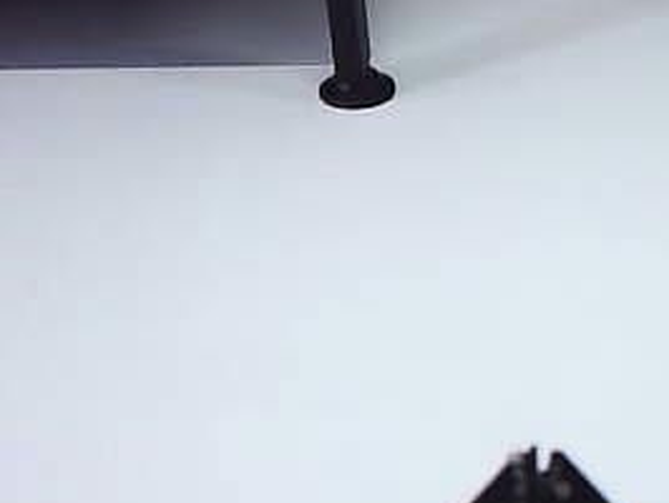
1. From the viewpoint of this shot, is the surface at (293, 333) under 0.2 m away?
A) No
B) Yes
A) No
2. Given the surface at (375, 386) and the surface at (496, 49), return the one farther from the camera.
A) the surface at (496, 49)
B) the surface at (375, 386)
A) the surface at (496, 49)
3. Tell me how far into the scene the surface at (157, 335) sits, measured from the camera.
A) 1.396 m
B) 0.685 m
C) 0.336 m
C) 0.336 m
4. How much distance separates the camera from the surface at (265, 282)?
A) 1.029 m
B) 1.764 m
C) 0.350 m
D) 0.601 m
C) 0.350 m
